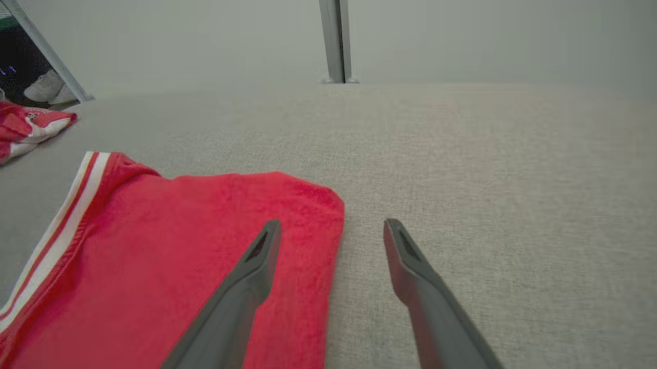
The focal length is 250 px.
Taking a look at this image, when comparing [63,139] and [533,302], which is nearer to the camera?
[533,302]

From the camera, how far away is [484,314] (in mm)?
141

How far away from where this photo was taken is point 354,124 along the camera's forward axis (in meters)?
0.291

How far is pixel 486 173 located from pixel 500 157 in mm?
29

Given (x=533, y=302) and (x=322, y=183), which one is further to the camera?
(x=322, y=183)

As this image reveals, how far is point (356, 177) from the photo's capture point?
227mm

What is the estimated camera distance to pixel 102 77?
0.886 metres

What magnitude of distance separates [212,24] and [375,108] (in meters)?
0.642

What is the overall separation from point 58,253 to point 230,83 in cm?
75.5

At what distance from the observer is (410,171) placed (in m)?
0.223

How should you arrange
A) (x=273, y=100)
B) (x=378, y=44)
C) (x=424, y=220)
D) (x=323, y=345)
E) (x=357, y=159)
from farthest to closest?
(x=378, y=44) → (x=273, y=100) → (x=357, y=159) → (x=424, y=220) → (x=323, y=345)

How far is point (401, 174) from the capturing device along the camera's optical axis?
22.3 centimetres

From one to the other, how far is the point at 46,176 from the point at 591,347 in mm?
559

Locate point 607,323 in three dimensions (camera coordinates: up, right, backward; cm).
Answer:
(-6.6, 15.4, -13.1)

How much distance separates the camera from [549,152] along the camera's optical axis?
220 mm

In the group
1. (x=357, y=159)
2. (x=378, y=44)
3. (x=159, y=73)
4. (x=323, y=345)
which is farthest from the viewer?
(x=159, y=73)

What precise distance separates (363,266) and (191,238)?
0.120 meters

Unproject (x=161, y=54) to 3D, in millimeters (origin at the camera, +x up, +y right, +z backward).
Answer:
(471, -525, -773)

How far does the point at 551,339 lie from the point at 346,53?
714 mm

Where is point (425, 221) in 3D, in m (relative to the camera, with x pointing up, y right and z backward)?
(-0.013, 0.072, -0.187)

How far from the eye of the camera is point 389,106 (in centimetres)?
31.4

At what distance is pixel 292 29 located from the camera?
0.647 metres
